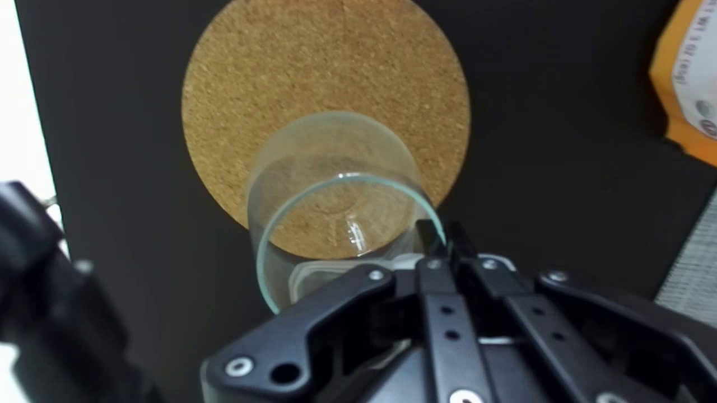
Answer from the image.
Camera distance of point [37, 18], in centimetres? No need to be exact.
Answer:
I'd say 25 centimetres.
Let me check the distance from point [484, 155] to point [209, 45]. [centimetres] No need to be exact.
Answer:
I'd say 19 centimetres.
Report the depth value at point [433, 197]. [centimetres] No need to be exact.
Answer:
I'd say 28 centimetres.
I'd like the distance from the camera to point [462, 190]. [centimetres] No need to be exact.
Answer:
Its depth is about 28 centimetres.
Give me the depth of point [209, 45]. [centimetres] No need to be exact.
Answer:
25 centimetres.
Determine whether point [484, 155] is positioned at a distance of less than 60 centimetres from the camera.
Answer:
Yes.
